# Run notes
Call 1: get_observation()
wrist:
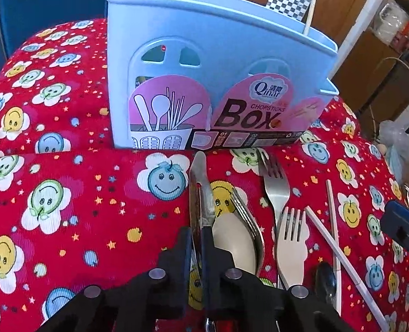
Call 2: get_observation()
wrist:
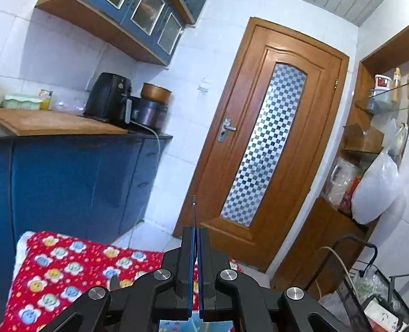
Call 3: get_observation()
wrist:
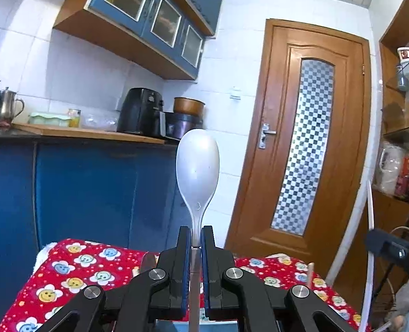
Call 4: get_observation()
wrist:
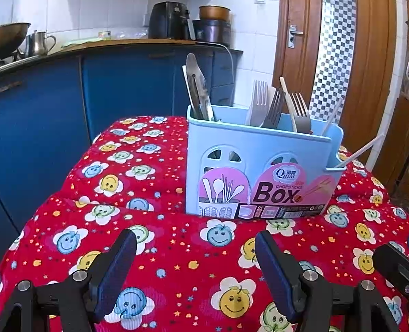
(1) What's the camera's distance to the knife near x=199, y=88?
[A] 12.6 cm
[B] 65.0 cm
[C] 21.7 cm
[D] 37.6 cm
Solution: [C] 21.7 cm
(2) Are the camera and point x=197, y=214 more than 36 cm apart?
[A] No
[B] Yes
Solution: [A] No
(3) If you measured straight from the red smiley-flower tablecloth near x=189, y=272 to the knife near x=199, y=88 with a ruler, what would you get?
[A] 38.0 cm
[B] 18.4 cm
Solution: [B] 18.4 cm
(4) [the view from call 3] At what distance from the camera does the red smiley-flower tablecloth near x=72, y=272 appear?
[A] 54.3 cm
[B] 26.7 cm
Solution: [B] 26.7 cm
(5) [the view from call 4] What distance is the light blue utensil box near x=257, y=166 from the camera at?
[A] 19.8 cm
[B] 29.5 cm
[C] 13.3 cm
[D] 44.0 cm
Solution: [A] 19.8 cm
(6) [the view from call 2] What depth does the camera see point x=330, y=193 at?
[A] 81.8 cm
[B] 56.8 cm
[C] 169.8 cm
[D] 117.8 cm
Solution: [D] 117.8 cm
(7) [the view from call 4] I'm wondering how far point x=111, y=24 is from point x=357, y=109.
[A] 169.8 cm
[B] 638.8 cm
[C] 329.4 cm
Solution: [A] 169.8 cm
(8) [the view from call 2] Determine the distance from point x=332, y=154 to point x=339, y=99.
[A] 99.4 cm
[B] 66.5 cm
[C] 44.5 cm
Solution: [C] 44.5 cm
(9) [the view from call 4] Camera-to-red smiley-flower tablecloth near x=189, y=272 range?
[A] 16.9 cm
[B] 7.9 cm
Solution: [A] 16.9 cm
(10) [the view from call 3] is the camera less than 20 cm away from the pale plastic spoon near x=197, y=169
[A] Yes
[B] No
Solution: [A] Yes
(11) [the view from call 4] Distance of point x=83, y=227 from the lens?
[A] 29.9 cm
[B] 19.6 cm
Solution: [B] 19.6 cm
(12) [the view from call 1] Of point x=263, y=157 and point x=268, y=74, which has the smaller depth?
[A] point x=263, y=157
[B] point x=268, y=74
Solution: [B] point x=268, y=74
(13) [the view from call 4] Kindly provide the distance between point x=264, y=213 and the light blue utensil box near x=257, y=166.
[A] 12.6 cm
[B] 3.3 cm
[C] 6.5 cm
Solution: [C] 6.5 cm
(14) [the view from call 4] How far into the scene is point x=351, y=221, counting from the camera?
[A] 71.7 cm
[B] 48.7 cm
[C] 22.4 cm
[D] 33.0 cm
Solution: [C] 22.4 cm
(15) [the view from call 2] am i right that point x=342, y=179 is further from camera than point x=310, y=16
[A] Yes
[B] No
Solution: [B] No
